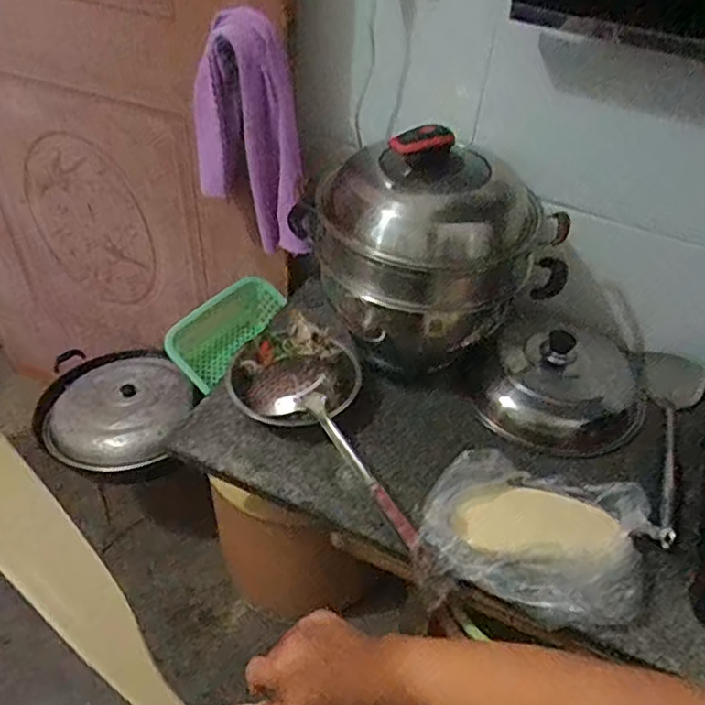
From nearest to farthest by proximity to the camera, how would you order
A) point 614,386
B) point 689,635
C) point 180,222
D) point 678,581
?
point 689,635 → point 678,581 → point 614,386 → point 180,222

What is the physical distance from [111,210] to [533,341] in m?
0.86

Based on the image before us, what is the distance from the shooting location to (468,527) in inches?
33.64

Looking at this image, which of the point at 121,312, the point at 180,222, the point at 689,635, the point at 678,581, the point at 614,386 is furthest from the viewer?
the point at 121,312

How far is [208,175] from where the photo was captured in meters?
1.07

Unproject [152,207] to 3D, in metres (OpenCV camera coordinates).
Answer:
(-0.387, -0.281, 1.242)

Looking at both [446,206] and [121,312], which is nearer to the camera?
[446,206]

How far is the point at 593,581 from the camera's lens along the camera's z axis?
30.57 inches

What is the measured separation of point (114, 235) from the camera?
4.362 ft

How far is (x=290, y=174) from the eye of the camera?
103.5 cm

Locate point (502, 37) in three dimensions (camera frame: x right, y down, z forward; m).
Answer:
(0.210, -0.443, 0.901)

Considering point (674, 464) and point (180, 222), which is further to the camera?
point (180, 222)

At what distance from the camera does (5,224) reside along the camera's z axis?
4.638 feet

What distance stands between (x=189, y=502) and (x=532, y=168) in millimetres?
1053

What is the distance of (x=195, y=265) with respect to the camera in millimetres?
1319

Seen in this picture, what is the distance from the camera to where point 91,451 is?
49.42 inches

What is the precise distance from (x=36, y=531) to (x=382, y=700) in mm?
307

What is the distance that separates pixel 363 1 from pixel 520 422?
26.16 inches

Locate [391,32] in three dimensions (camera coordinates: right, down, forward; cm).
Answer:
(5.5, -45.6, 91.3)

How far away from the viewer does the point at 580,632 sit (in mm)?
776

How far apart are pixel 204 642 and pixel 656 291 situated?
1.27m

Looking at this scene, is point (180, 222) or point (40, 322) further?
point (40, 322)

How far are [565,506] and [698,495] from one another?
0.18 metres
